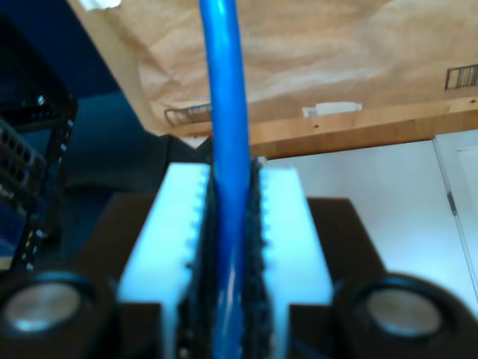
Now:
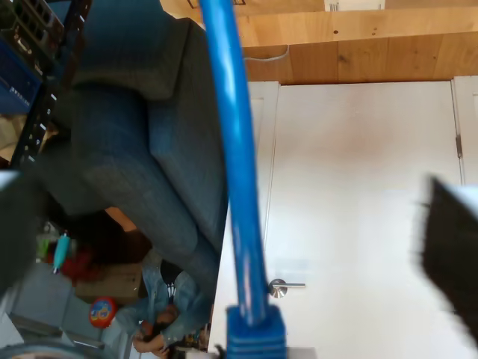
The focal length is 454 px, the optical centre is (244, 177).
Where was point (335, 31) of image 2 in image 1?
[316, 126]
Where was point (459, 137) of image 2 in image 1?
[450, 193]
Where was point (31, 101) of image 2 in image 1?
[16, 244]
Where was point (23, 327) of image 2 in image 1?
out of view
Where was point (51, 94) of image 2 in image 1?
[37, 231]
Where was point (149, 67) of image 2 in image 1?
[136, 167]
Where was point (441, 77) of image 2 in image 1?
[422, 137]
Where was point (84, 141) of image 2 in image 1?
[74, 250]
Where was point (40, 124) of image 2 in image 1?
[26, 265]
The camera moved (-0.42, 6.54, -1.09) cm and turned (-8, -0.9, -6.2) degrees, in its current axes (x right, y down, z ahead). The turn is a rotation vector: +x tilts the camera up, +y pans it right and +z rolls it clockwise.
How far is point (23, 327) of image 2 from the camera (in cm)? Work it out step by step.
Match in image 1: out of view, so can't triangulate
Depth by eye ≈ 372.0 cm
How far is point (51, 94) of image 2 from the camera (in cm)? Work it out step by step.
Match in image 1: (37, 231)
Lens distortion: small
With the camera's turn undone = (37, 231) rotated by (8, 0.9, 6.2) degrees = (45, 145)
Shift in y = 145 − 94 = 51 px
Pixels from centre = 145 − 177 = -32 px
Depth = (focal length × move down − pixels from centre × move ahead) ÷ shift = (454 × 6.54 − (-32) × (-1.09)) ÷ 51 = (2969.16 − 34.88) ÷ 51 = 2934.28 ÷ 51 = 57.5 cm
